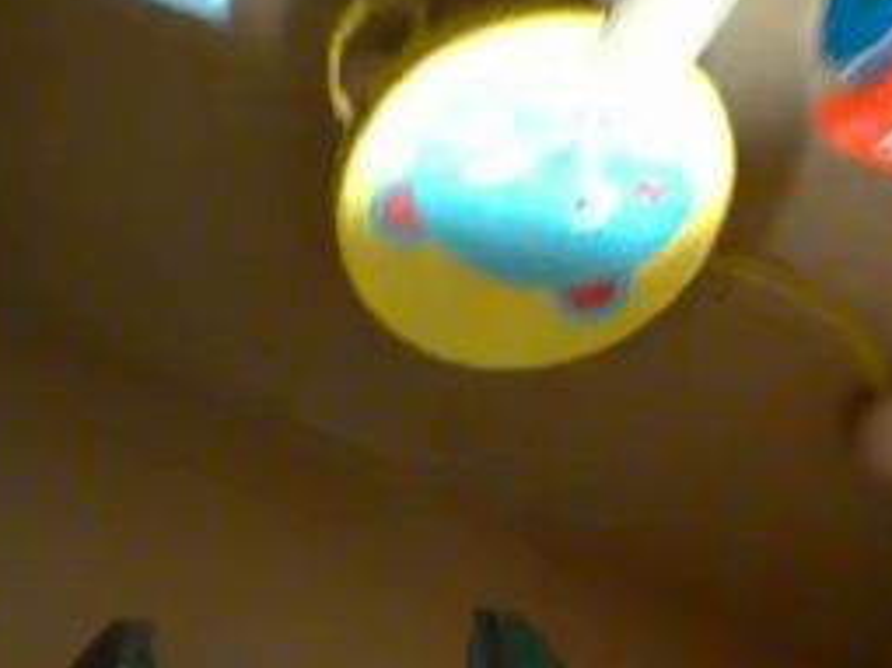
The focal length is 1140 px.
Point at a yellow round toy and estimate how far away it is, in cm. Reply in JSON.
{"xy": [536, 183], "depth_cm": 13.8}
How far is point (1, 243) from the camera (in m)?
0.17
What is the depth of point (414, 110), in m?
0.14
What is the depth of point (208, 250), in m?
0.17
